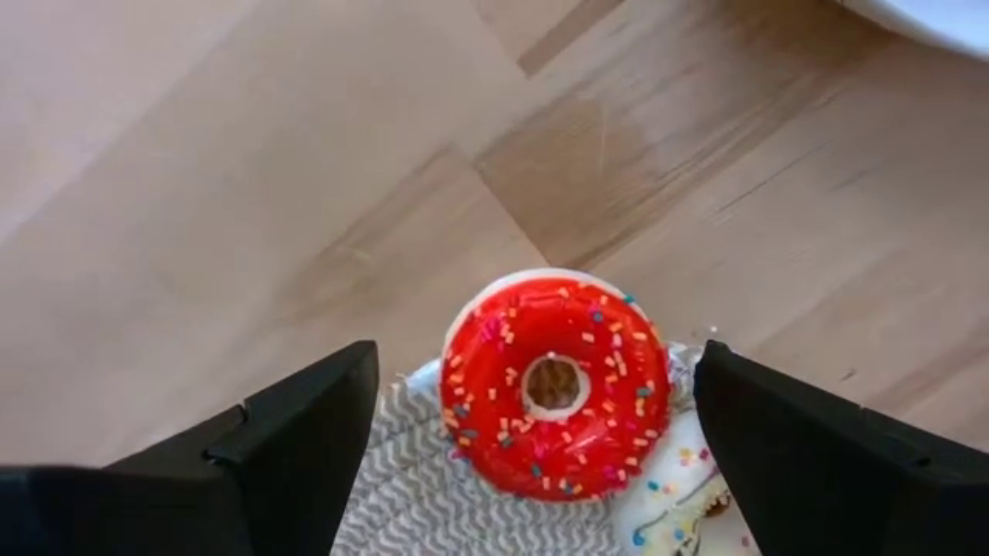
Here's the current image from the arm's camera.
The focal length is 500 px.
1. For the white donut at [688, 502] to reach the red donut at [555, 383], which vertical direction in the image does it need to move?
Up.
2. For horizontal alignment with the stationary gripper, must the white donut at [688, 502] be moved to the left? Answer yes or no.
Yes.
